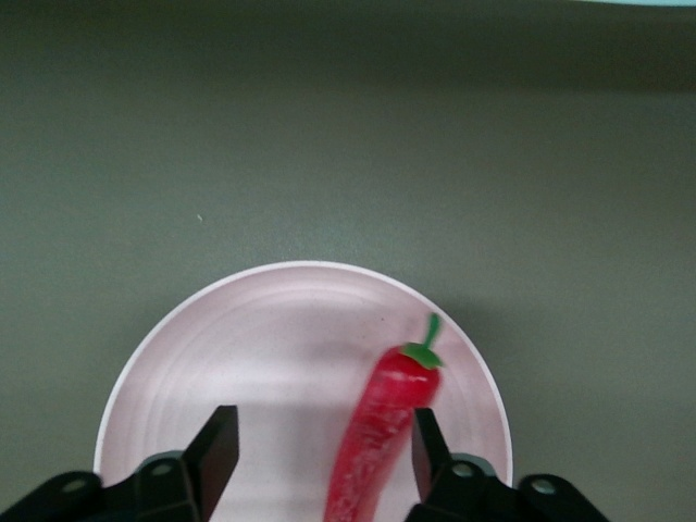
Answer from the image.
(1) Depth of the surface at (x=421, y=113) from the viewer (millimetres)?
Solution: The depth is 239 millimetres.
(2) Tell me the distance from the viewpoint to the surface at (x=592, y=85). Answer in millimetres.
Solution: About 245 millimetres.
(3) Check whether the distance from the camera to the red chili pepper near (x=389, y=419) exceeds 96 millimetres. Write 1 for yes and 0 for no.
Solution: 1
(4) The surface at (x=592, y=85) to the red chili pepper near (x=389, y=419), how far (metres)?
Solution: Close to 0.22 metres.
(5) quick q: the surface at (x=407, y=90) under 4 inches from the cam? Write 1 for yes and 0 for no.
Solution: 0
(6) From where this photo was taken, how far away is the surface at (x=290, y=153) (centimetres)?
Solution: Approximately 23 centimetres.
